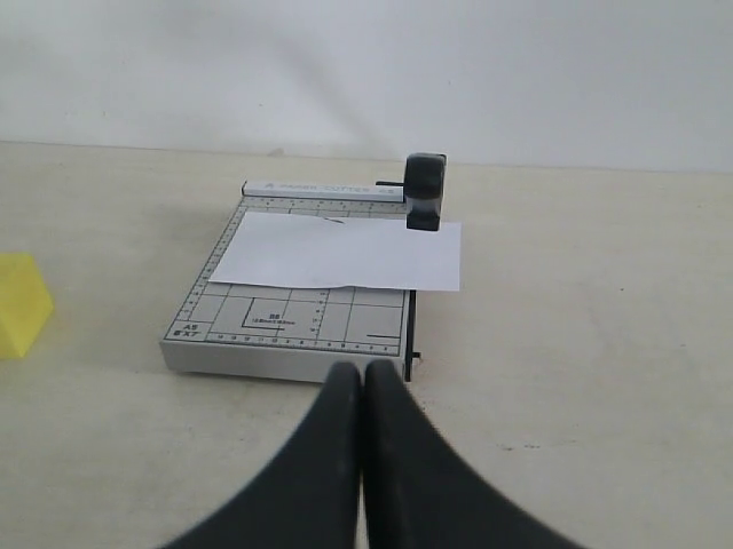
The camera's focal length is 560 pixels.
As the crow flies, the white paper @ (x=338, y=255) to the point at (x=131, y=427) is 20.3 centimetres.
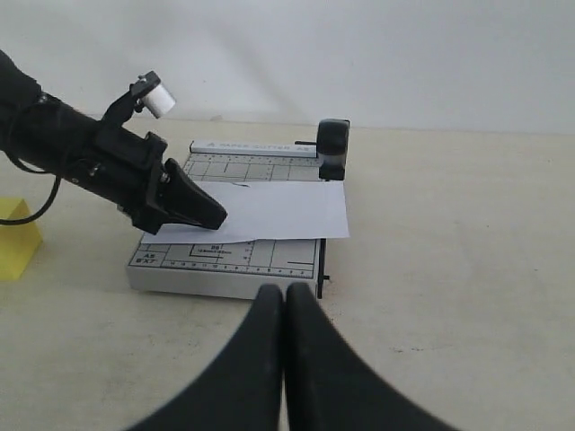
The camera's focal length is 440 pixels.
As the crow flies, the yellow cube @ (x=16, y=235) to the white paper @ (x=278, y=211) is 26.5 centimetres.
